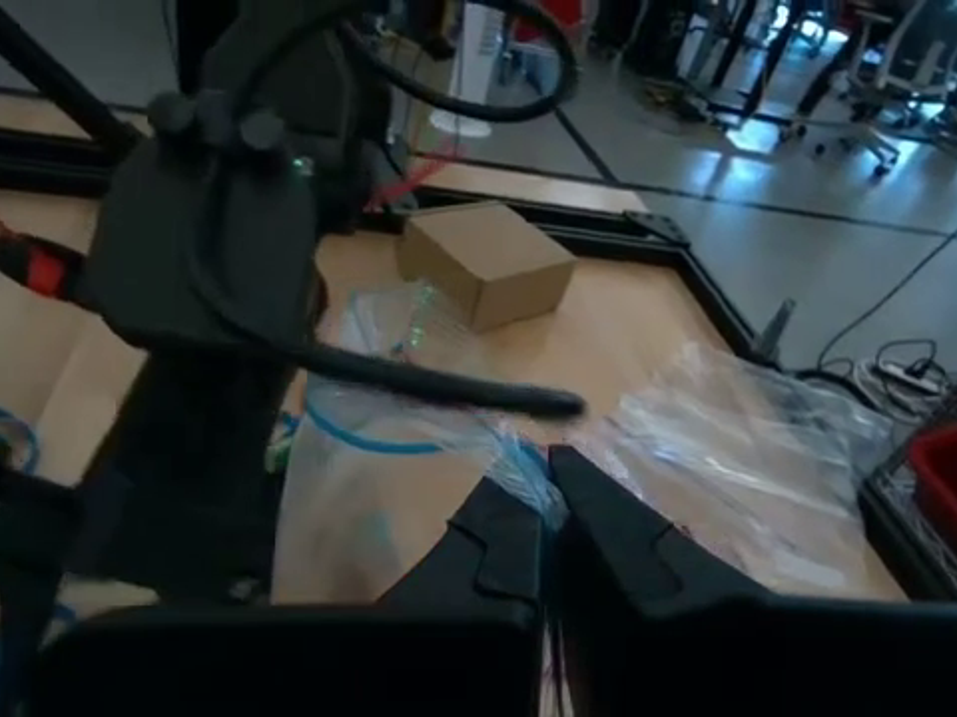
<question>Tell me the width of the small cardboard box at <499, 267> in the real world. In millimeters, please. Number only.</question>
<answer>137</answer>
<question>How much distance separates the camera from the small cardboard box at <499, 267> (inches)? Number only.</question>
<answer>19.8</answer>
